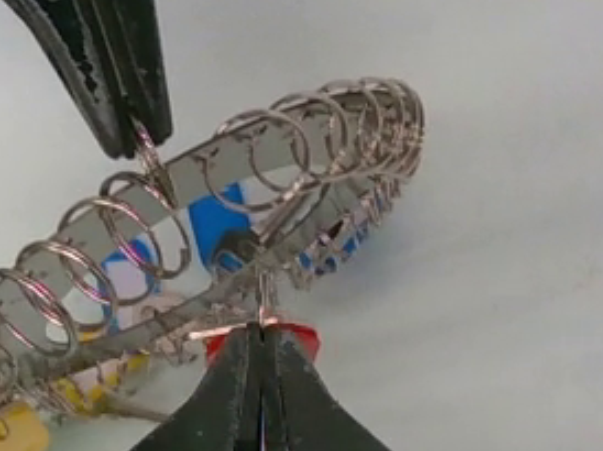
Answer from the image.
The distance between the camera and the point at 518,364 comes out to 32.5 cm.
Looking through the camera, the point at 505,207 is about 34.9 cm away.
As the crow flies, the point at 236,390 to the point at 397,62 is 28.0 cm.
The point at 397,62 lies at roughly 37.0 cm from the camera.
